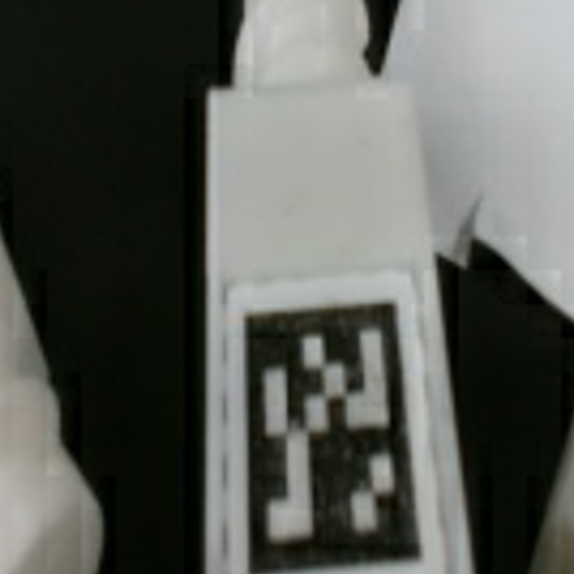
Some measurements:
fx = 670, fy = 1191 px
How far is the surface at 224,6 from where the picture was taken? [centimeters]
14.6 cm
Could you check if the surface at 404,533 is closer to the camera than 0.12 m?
Yes
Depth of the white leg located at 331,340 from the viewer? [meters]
0.074 m
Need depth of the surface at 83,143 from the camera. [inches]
5.3 in
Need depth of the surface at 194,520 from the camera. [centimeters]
11.0 cm
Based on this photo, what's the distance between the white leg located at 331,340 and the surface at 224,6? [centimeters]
8.3 cm
